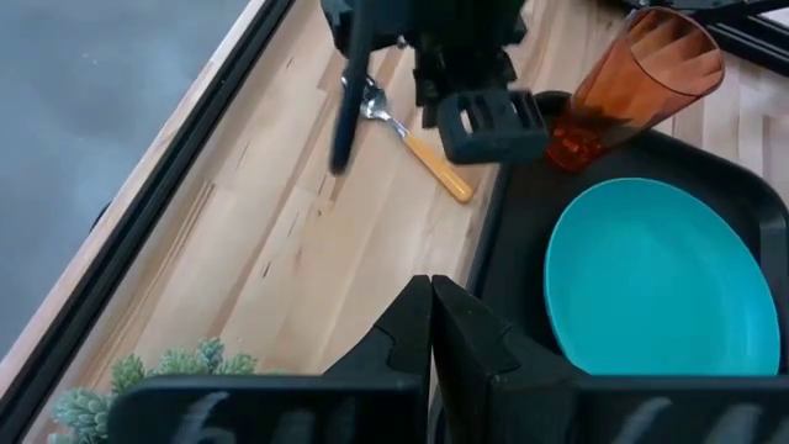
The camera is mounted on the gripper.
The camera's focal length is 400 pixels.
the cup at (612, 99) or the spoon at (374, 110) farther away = The spoon.
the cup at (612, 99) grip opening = 7.7 cm.
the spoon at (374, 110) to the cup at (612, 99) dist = 23.2 cm.
